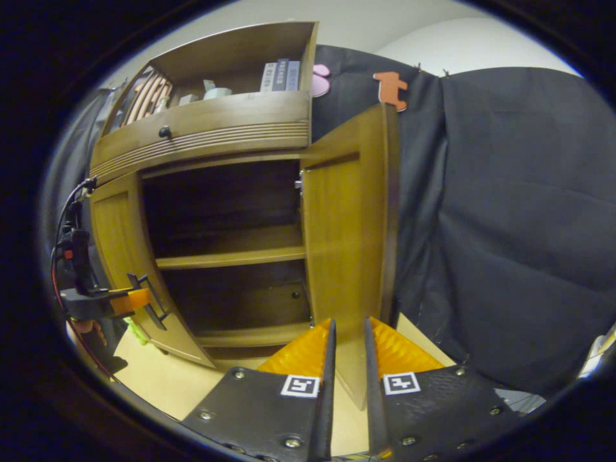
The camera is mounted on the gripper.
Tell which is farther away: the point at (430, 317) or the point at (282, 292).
the point at (430, 317)

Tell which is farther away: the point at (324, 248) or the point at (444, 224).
the point at (444, 224)

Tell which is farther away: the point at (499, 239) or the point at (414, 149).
the point at (414, 149)

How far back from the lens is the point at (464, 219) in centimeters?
about 75.8 cm

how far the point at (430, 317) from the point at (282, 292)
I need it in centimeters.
about 94.7 cm

